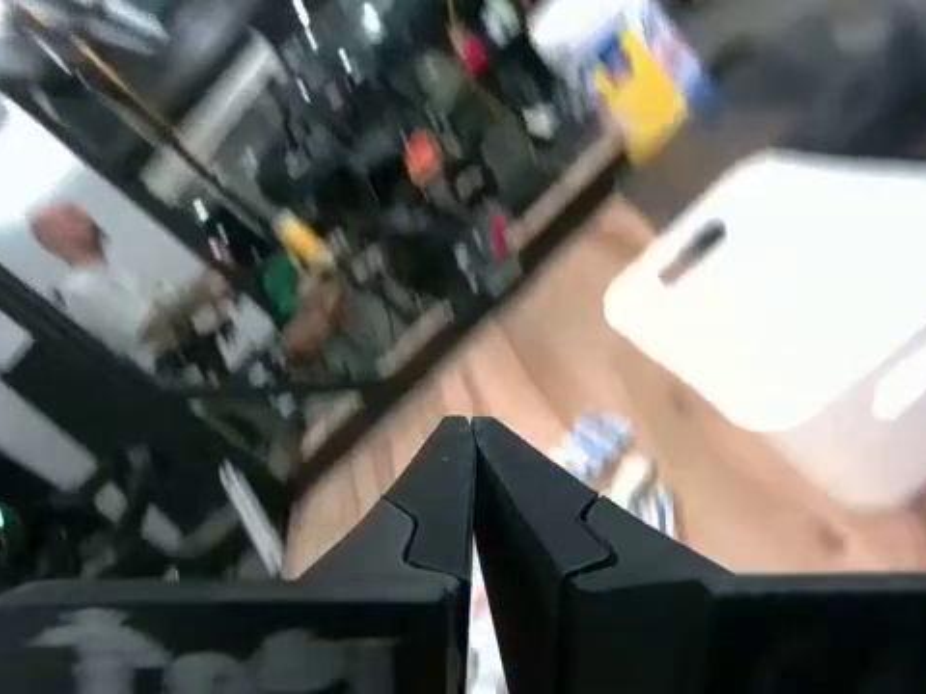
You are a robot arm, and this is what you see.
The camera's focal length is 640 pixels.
camera-to-white bin located at 826,326 distance:
14.2 inches.
the white bin located at 826,326 left/right of gripper:
Right.
